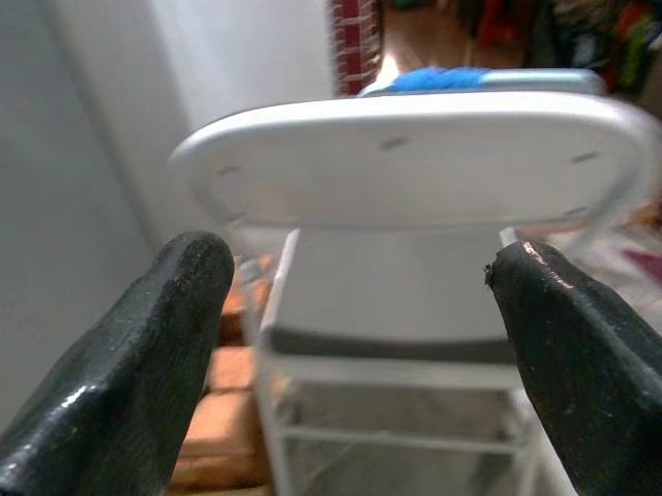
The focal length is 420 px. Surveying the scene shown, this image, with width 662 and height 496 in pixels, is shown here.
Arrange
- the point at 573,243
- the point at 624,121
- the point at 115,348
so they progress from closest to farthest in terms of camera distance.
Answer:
the point at 115,348 < the point at 624,121 < the point at 573,243

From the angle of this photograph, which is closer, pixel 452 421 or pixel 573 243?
pixel 573 243

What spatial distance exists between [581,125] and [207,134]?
26.0 cm

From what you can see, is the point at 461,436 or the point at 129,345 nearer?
the point at 129,345

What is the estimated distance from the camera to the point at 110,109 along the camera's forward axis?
0.82 m

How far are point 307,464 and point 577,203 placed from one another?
73.4 cm

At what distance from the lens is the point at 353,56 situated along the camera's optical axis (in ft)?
2.51

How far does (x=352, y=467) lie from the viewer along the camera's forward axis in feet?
2.75

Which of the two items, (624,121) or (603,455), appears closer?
(603,455)

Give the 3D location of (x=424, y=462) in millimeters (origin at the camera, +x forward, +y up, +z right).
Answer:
(828, -436, 184)

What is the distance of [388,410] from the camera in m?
0.89

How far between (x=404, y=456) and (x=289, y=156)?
29.01 inches

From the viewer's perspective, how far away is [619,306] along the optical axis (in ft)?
0.22

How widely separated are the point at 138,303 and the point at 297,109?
0.25 meters

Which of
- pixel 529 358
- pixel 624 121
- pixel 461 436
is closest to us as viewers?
pixel 529 358

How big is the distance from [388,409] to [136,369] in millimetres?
910

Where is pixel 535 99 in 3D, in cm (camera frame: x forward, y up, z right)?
(26.6, 9.2, 13.0)

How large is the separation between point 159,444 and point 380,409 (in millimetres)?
898

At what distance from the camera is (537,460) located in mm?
794

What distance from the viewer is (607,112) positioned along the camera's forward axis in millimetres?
266

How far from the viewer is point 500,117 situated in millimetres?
272

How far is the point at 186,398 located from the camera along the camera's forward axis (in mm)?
75

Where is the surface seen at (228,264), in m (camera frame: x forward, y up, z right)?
(0.098, -0.005, -0.024)
